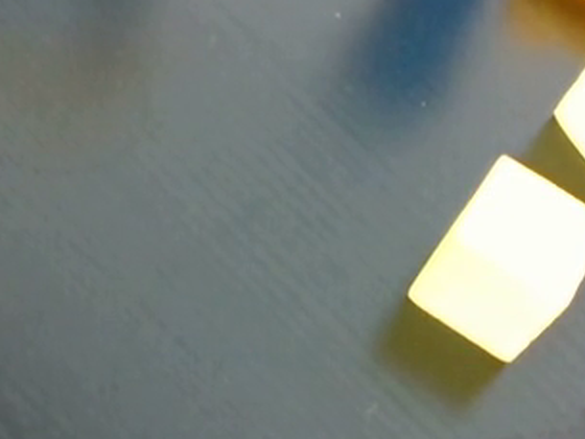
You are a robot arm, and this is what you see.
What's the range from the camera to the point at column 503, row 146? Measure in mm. I'd say 378 mm.
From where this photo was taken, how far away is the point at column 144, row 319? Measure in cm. I'd say 30.4 cm.
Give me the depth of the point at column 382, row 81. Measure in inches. Its depth is about 14.9 in.
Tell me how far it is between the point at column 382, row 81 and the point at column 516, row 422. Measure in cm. I get 12.0 cm.
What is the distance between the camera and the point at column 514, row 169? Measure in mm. Somewhere near 324 mm.
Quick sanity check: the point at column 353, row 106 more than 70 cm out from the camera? no
